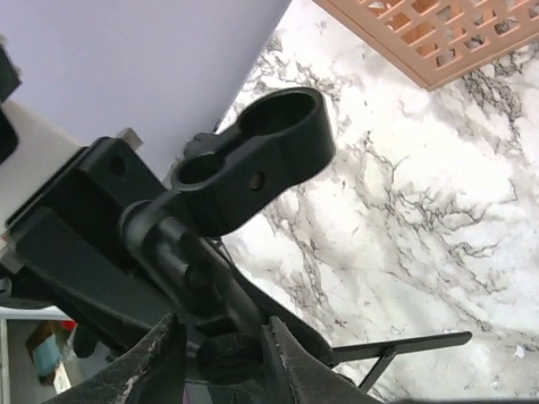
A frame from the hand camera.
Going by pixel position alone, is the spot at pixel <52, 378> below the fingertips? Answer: Yes.
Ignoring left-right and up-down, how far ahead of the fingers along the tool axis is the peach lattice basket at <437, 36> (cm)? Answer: 25.9
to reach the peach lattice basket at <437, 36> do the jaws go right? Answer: Yes.
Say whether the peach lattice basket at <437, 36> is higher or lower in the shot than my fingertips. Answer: Higher.
